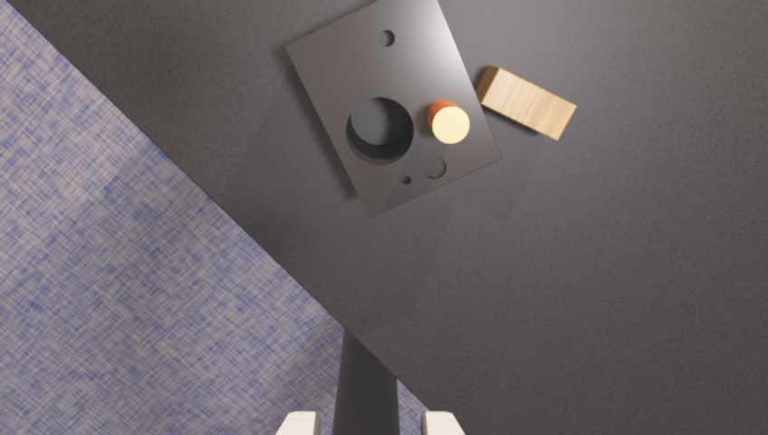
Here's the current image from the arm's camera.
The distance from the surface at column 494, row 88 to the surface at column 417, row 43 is 0.073 metres.
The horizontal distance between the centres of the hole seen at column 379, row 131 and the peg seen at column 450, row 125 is 0.042 metres.
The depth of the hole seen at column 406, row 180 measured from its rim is 0.010 metres.
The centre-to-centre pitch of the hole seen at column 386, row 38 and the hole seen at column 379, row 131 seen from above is 0.058 metres.
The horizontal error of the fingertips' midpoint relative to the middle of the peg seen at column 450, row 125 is 0.059 metres.
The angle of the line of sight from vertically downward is 17°.
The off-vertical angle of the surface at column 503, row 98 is 90°.
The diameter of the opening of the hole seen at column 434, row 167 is 0.016 metres.
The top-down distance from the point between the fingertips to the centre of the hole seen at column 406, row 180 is 0.022 metres.
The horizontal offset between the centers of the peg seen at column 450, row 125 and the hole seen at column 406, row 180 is 0.048 metres.
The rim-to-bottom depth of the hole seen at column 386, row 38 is 0.017 metres.
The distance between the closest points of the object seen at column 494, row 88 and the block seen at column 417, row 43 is 0.005 metres.
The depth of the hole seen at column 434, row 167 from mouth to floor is 0.006 metres.
